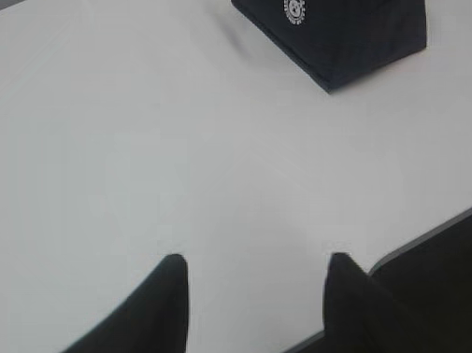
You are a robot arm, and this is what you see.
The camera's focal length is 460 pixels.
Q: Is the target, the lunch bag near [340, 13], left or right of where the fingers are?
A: Right.
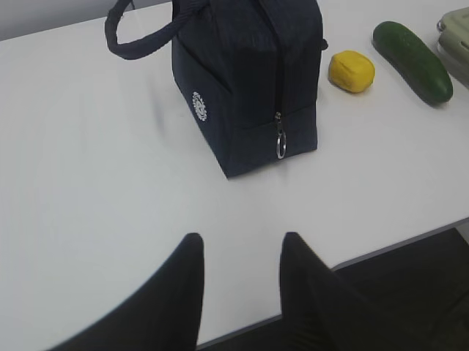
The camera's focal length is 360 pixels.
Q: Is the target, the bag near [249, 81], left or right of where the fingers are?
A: Right.
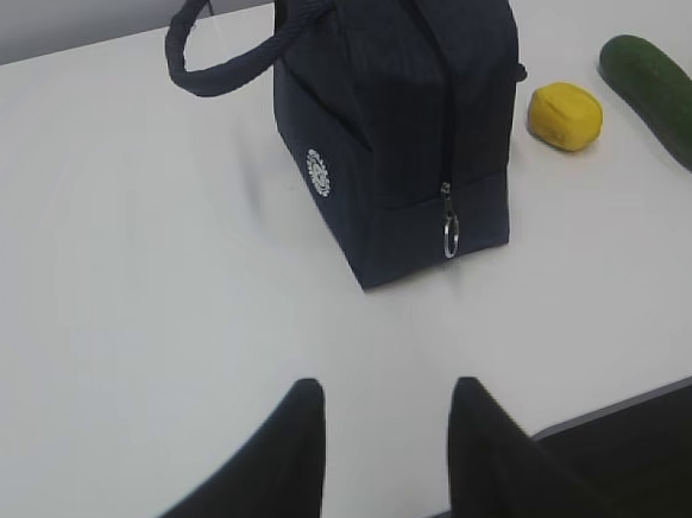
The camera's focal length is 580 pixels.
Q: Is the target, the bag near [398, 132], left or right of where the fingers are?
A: Right.
